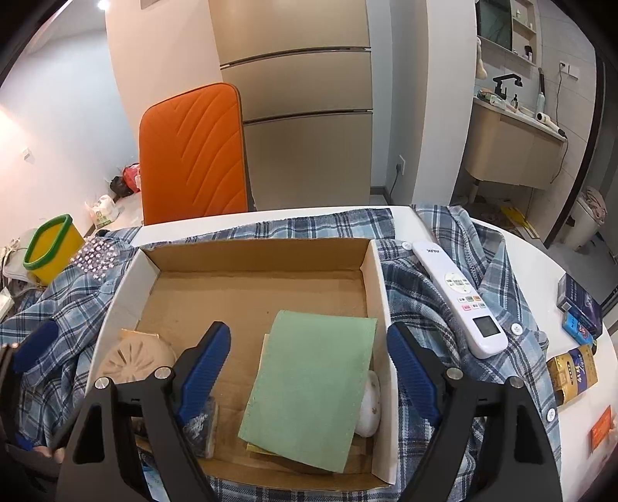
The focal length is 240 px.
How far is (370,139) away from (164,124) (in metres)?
0.707

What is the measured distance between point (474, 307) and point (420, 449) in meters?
0.117

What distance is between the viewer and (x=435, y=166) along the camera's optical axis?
3.054 feet

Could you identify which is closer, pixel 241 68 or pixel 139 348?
pixel 139 348

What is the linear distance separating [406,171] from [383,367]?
1202 mm

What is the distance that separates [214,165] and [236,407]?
414 millimetres

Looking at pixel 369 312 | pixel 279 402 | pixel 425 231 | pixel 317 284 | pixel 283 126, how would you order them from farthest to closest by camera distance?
pixel 283 126
pixel 425 231
pixel 317 284
pixel 369 312
pixel 279 402

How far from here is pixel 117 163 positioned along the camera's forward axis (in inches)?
80.96

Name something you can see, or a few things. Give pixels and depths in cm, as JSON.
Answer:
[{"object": "cardboard box", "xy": [376, 277], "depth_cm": 17.1}, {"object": "green cloth", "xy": [313, 387], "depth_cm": 12.3}]

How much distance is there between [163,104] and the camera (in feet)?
1.249

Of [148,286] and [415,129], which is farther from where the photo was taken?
[415,129]

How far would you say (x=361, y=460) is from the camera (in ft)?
0.378

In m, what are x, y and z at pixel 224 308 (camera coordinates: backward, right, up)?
(-0.205, -0.077, -0.044)

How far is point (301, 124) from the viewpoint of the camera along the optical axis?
760mm

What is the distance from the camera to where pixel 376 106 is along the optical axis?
1.119 m

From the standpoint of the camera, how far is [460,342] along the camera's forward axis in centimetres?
14.0

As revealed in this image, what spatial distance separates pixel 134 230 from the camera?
0.325 metres

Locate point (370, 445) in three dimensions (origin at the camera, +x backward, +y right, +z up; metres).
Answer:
(-0.122, 0.042, -0.127)
